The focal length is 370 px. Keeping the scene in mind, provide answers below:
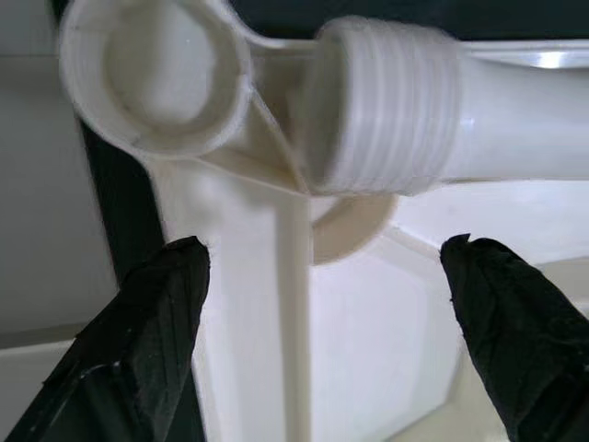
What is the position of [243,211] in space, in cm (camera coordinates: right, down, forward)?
(-2.1, -0.2, 14.8)

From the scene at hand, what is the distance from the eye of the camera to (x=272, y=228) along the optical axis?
0.15 m

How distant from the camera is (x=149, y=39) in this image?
12.0 cm

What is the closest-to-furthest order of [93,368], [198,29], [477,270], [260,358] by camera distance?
[93,368]
[477,270]
[198,29]
[260,358]

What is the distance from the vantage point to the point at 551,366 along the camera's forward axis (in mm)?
60

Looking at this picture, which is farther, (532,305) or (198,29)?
(198,29)

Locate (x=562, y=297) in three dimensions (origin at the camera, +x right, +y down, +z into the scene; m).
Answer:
(0.051, 0.015, 0.072)

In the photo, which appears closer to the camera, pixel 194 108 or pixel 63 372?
pixel 63 372

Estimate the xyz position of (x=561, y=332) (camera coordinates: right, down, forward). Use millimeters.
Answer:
(45, 20, 64)

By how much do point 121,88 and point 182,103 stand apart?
0.02 m

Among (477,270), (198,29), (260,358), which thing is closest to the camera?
(477,270)

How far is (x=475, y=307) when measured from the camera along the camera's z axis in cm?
8.6

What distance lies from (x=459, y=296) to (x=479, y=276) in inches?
0.48

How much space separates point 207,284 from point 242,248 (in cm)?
4.9

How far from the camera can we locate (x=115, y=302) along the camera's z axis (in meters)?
0.07

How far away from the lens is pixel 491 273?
82mm

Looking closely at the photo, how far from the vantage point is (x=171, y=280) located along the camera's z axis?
0.260ft

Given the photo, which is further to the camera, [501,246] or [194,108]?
[194,108]

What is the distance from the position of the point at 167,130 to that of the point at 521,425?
124 millimetres

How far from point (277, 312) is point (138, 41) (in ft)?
0.41

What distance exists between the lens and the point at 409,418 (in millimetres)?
256

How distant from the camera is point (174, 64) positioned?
124 millimetres

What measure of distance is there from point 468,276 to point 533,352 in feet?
0.09
